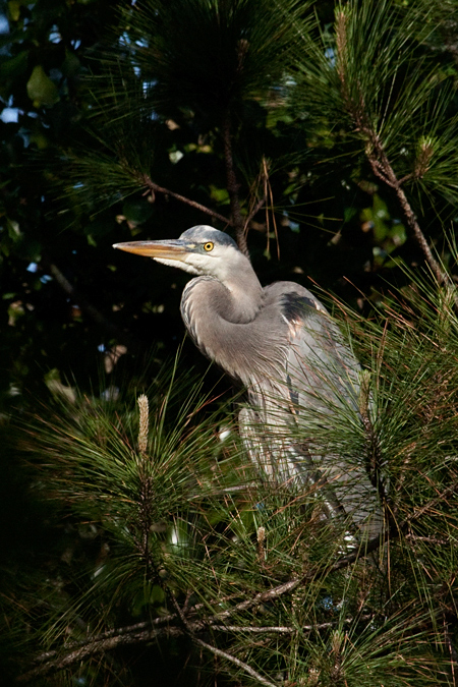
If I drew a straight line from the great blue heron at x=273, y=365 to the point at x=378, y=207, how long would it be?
0.33 m.

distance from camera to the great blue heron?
1.90 m.

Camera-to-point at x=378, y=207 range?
1.97 m.

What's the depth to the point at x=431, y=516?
1.38 m.

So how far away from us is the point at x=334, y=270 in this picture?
2.01 m.

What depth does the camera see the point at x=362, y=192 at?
1.99 m.

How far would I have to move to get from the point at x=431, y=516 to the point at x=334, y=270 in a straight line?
0.72 m.

